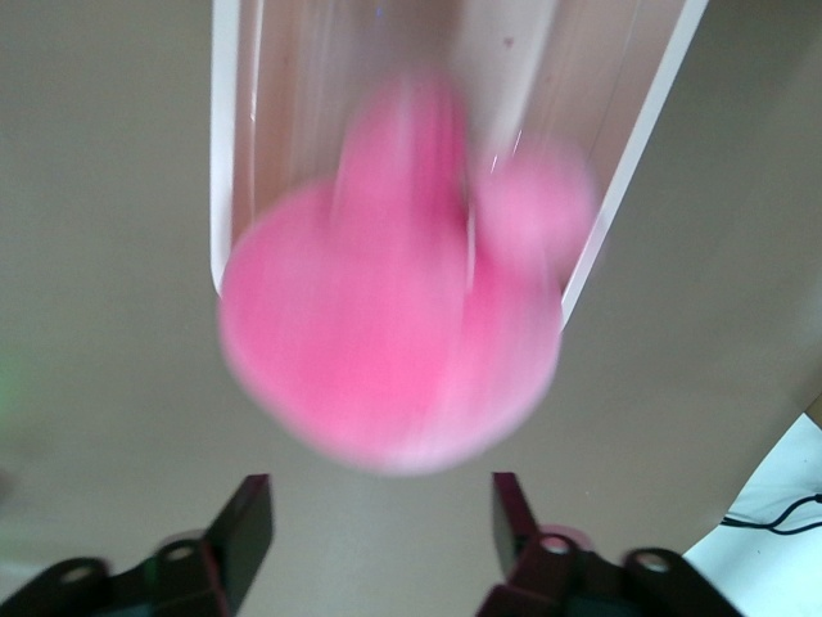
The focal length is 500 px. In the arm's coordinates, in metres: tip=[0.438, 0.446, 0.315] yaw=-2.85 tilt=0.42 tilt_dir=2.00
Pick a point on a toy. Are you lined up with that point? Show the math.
Toy: pixel (392, 330)
Where the gripper would land: (378, 344)
Error right in the picture ≈ 0.007 m
Error up in the picture ≈ 0.004 m
Picture right, in the arm's axes = (cos(yaw), sin(yaw)) = (cos(-2.85), sin(-2.85)) = (-0.958, -0.287)
Picture up, in the arm's axes = (-sin(yaw), cos(yaw)) = (0.287, -0.958)
Move = error right × picture right + error up × picture up = 0.007 × (-0.958, -0.287) + 0.004 × (0.287, -0.958) = (-0.006, -0.006) m
Target = tip + move = (0.438, 0.446) + (-0.006, -0.006) = (0.432, 0.440) m
Length of the move = √((-0.006)² + (-0.006)²) = 0.008 m
Lined up (within 0.02 m)? 0.008 < 0.02, so yes
